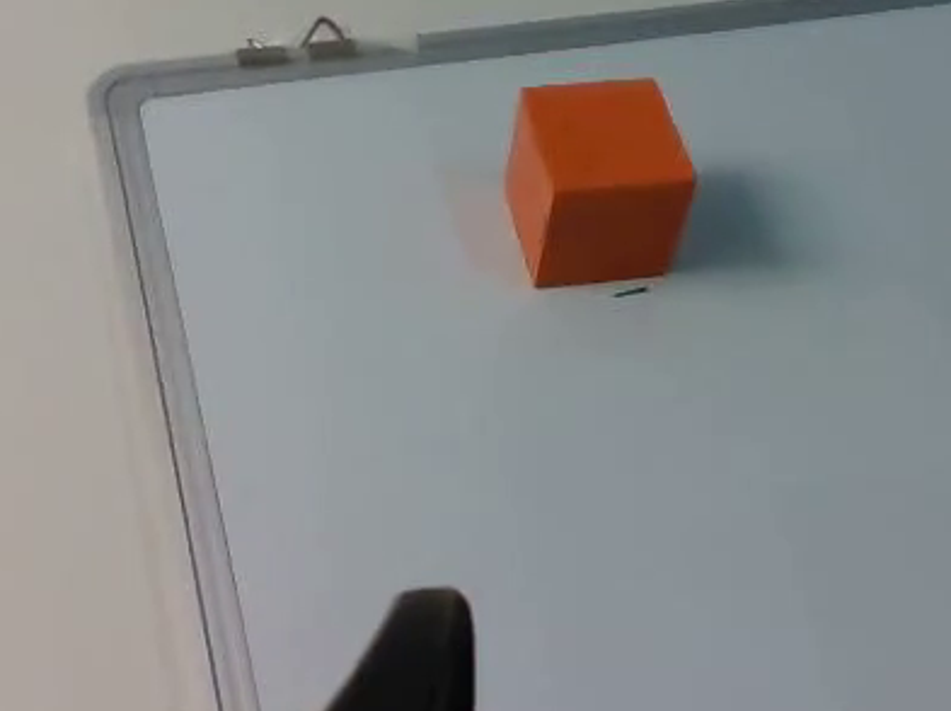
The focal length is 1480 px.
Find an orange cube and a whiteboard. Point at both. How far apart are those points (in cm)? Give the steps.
Orange cube: at (598, 175), depth ~ 47.2 cm
Whiteboard: at (761, 521), depth ~ 46.1 cm
Gap across the image ~ 11.9 cm
Depth gap = 47.2 - 46.1 = 1.1 cm
Total distance = sqrt(gap across the image**2 + depth gap**2) = sqrt(11.9**2 + 1.1**2) = 12.0 cm
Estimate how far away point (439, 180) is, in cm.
53.5
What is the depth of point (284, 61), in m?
0.563
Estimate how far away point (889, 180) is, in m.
0.566
